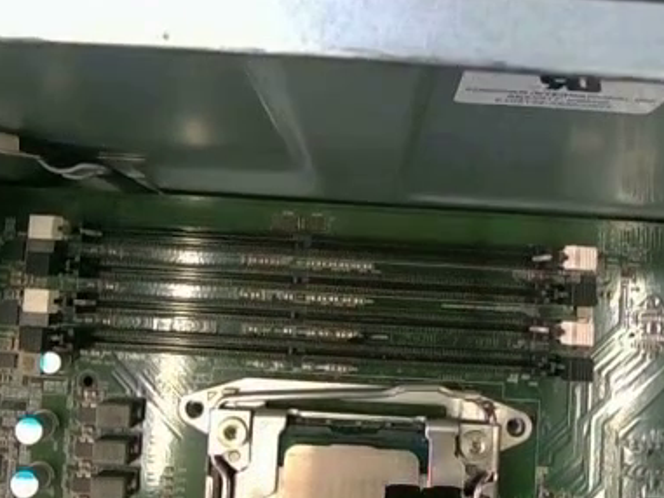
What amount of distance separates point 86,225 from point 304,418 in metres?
0.09

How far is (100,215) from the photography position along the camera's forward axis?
209 mm

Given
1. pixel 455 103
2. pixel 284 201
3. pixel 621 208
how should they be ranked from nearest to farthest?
pixel 455 103
pixel 621 208
pixel 284 201

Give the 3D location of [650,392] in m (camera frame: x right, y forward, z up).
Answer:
(0.094, 0.198, -0.043)

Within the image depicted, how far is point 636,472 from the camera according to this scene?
197 millimetres

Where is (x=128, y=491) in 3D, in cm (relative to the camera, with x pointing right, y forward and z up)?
(-5.8, 20.1, -6.9)

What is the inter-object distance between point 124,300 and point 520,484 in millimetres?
127

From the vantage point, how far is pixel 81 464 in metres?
0.20

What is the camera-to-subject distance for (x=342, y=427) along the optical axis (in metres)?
0.20

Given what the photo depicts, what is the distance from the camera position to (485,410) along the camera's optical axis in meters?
0.20

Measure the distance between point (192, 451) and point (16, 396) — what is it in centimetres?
5.4

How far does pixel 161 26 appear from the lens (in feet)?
0.19

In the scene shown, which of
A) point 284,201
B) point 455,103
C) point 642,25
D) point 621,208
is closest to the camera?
point 642,25

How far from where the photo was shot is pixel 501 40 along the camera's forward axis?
0.06m

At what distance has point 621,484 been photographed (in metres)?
0.20

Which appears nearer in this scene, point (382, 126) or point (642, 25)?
point (642, 25)

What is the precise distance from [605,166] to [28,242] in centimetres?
15.1

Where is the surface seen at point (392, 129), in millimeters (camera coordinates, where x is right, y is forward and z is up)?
(11, 124, 21)

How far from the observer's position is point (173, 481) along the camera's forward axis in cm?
20.3

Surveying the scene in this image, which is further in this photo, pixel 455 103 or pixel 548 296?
pixel 548 296

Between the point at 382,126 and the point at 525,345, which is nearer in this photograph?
the point at 382,126

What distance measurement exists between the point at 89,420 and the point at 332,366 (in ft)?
0.24
